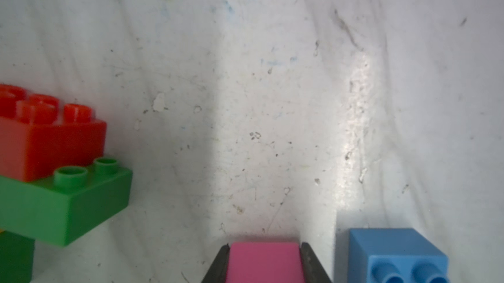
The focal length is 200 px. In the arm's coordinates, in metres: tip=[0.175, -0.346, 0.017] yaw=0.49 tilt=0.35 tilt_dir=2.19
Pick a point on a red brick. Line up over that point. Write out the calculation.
Red brick: pixel (37, 136)
Going straight down, the gripper lands at: (258, 252)
Offset right in the image ≈ -0.071 m
Offset up in the image ≈ 0.057 m
Image right, in the arm's axes = (cos(yaw), sin(yaw)) = (cos(0.49), sin(0.49)) = (0.882, 0.471)
Image up, in the arm's axes = (-sin(yaw), cos(yaw)) = (-0.471, 0.882)
Move = offset right × image right + offset up × image up = -0.071 × (0.882, 0.471) + 0.057 × (-0.471, 0.882) = (-0.089, 0.017) m
New position = tip + move = (0.175, -0.346) + (-0.089, 0.017) = (0.086, -0.329) m
Distance to move = √((-0.089)² + 0.017²) = 0.091 m
Lined up already (within 0.02 m)? 0.091 ≥ 0.02, so no
